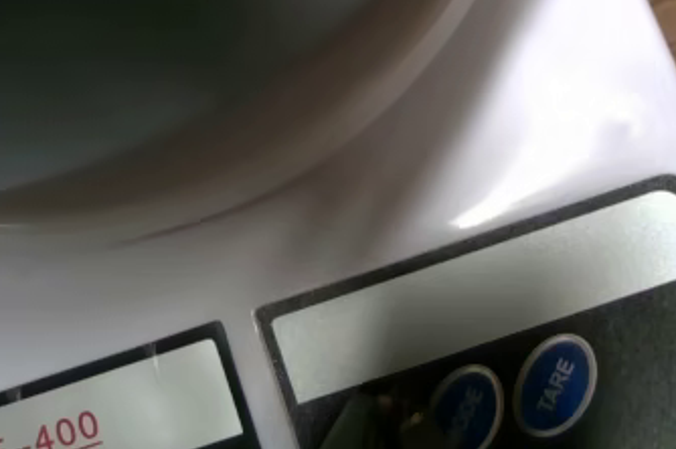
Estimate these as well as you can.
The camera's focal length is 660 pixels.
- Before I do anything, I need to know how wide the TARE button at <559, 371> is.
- About 0.4 inches across.
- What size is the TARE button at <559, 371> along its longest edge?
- That's around 0.6 inches.
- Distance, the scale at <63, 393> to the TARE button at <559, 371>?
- 2.9 inches or so.
